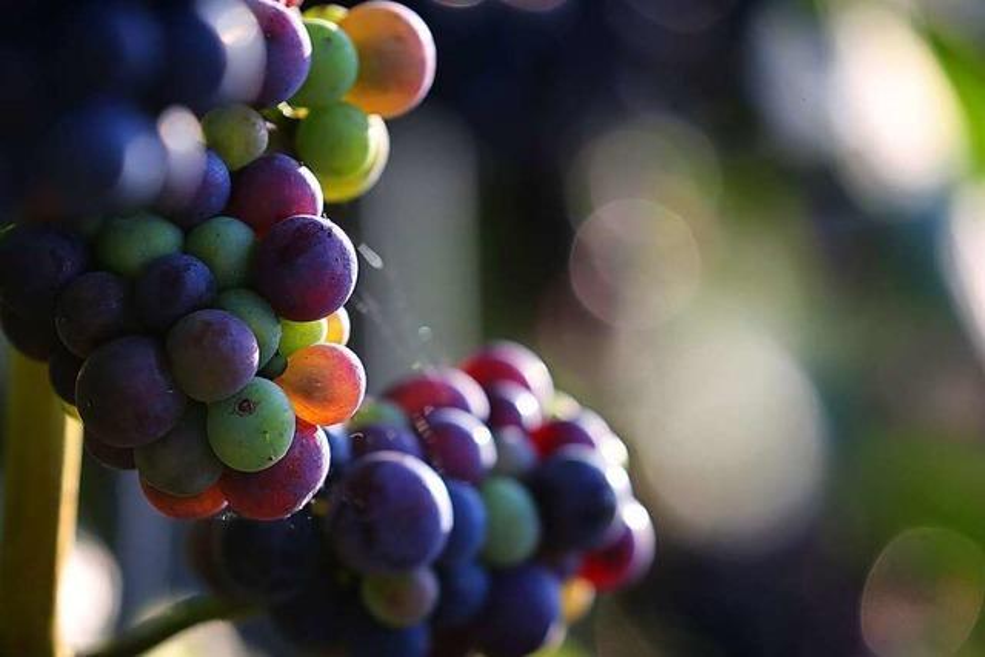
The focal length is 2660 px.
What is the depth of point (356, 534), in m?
0.349
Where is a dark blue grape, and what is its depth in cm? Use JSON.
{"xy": [465, 523], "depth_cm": 36.3}
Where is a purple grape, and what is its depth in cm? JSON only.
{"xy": [390, 514], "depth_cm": 34.2}
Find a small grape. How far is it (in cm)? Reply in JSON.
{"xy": [128, 393], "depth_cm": 28.0}
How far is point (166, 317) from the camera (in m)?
0.284
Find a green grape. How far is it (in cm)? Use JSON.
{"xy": [251, 426], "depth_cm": 28.1}
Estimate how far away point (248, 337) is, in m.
0.282
